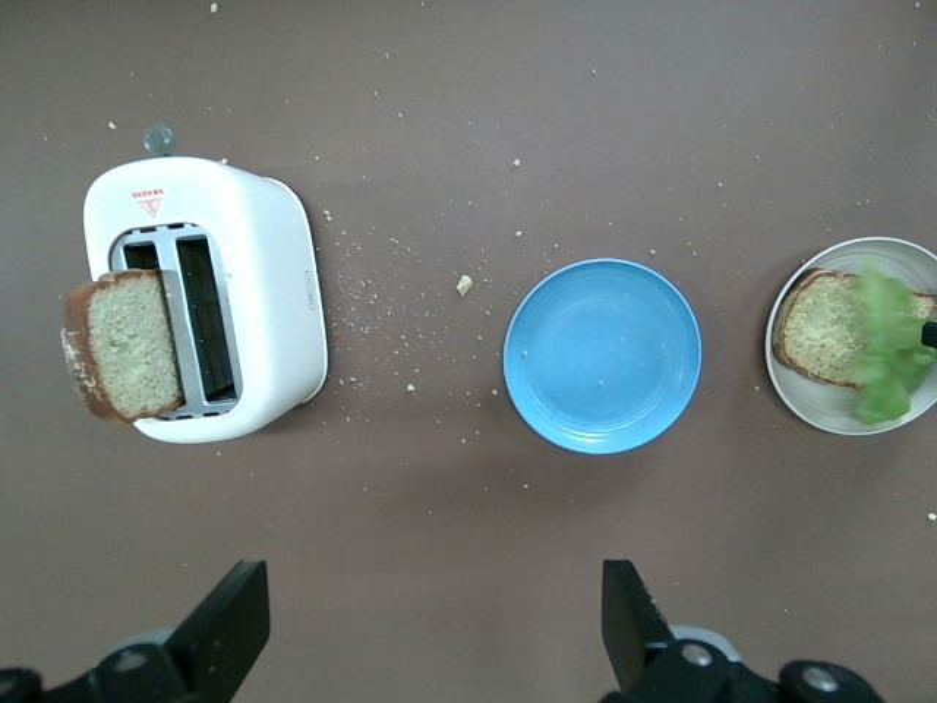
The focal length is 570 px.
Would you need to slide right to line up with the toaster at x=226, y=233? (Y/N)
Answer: N
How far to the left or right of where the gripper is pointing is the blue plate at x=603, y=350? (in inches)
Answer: right by 5.6 in
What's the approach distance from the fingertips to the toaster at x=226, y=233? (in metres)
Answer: 0.268 m
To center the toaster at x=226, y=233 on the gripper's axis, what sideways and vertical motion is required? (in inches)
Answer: left by 6.9 in, up by 5.2 in
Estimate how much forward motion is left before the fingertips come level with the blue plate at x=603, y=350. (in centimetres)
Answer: 42.0 cm
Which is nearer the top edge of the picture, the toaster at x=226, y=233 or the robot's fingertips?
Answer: the toaster at x=226, y=233
